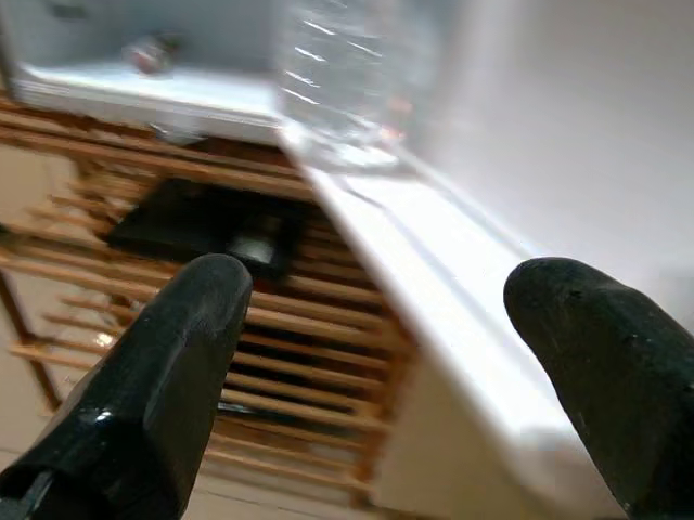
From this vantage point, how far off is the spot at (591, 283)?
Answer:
The depth is 8.1 cm.
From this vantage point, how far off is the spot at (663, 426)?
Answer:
The depth is 6.0 cm.
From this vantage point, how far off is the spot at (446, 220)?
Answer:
The depth is 25.1 cm.
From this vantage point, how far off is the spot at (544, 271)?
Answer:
The depth is 9.1 cm.
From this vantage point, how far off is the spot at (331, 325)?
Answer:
The depth is 53.8 cm.
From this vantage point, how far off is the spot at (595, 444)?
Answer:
The depth is 7.6 cm.
